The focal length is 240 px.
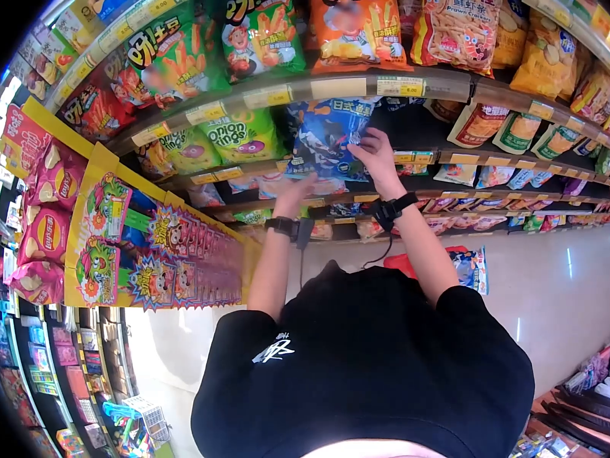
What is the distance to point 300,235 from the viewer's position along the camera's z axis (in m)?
0.506

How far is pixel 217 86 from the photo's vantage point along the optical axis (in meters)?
0.326

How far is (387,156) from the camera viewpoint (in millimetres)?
421

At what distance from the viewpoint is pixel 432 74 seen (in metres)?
0.283

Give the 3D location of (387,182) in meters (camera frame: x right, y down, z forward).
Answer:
(0.154, -0.089, 0.415)

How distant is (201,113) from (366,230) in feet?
3.481

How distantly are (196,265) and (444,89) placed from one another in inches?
31.28

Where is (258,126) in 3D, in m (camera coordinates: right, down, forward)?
(-0.097, -0.207, 0.439)

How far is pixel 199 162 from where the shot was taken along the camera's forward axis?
554 millimetres

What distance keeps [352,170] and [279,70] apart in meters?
0.261

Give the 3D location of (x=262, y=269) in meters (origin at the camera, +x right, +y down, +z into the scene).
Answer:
(-0.078, 0.074, 0.424)

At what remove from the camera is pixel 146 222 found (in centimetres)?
51.2

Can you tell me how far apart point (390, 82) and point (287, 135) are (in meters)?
0.335

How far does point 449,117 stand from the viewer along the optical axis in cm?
49.4

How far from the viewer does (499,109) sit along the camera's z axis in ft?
1.116

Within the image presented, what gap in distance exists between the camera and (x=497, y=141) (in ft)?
1.497

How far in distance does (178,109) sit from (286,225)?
0.334 metres
